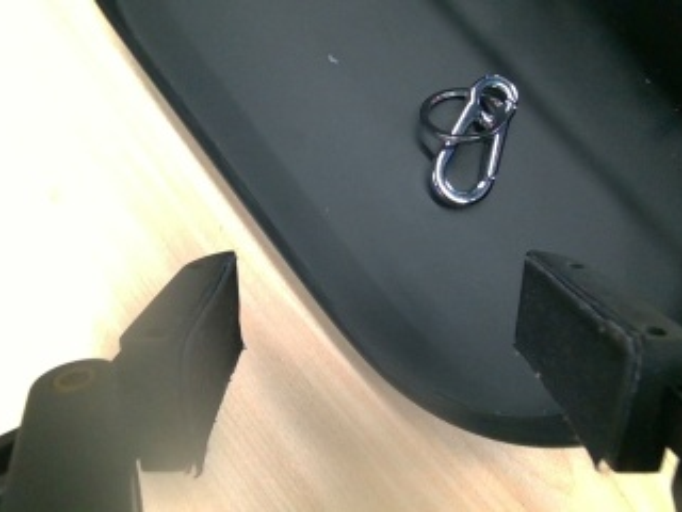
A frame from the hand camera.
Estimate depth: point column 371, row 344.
Around 17.1 centimetres.
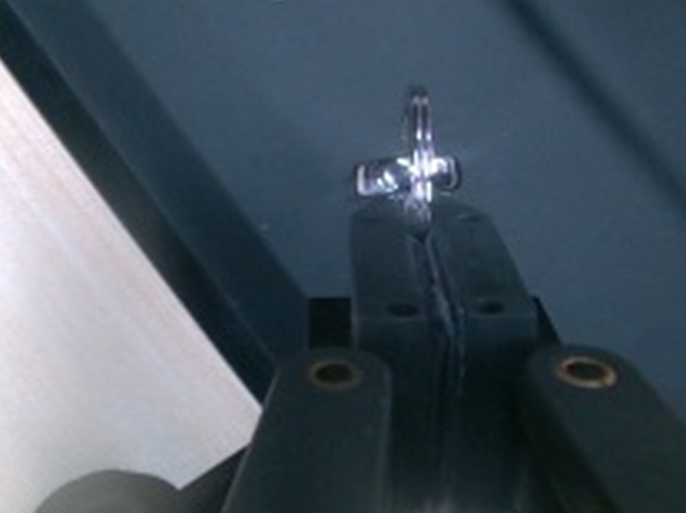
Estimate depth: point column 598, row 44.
Around 18.3 centimetres.
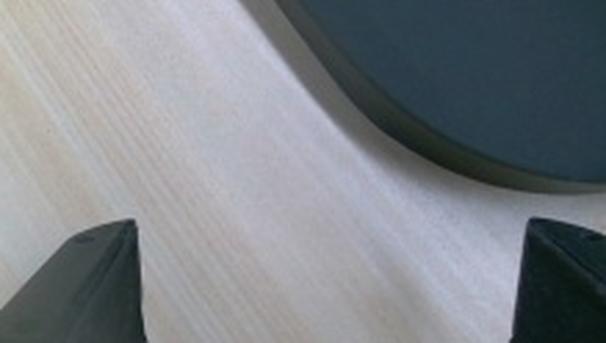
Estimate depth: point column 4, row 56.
Around 17.4 centimetres.
